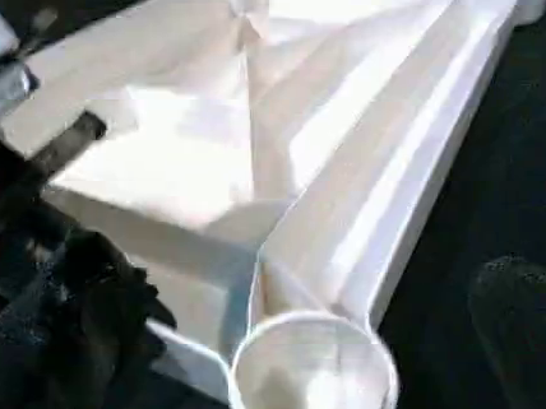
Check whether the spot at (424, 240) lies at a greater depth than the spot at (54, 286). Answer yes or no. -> yes
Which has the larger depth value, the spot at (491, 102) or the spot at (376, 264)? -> the spot at (491, 102)
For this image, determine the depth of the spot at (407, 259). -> 28.7 cm
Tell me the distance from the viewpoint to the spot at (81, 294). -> 7.5 cm
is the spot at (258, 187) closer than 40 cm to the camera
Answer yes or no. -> yes
